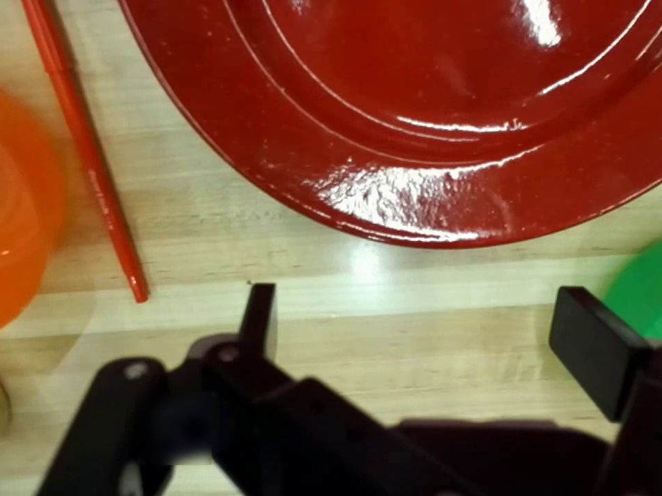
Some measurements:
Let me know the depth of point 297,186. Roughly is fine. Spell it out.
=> Eight inches
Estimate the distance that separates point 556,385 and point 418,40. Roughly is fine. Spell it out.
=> Eight inches
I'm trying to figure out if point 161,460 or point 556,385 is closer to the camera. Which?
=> Point 161,460
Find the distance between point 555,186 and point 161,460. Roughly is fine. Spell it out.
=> Seven inches
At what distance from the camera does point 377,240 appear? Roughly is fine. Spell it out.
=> Eight inches
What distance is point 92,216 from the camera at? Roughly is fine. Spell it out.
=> Nine inches
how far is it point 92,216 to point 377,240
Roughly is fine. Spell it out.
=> Five inches
